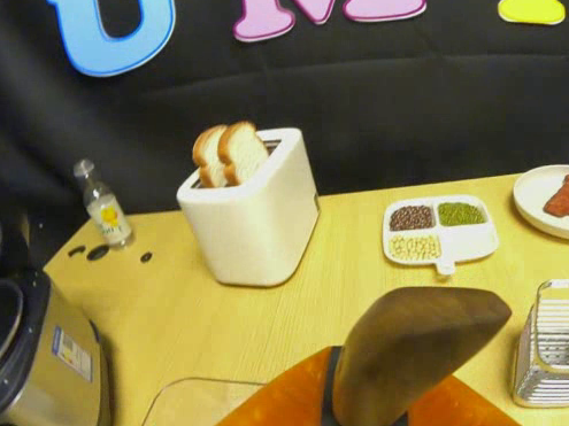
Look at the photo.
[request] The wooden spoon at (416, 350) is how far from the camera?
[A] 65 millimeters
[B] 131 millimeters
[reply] A
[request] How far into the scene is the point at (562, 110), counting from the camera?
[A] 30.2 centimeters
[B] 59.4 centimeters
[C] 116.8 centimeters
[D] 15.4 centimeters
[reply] B
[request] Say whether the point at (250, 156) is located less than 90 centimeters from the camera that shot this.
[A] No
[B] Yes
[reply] B
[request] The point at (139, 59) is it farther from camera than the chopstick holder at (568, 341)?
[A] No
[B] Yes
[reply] B
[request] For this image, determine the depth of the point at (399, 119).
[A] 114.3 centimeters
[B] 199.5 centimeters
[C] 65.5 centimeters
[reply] C
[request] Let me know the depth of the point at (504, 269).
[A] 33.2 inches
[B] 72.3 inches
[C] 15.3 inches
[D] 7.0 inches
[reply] C
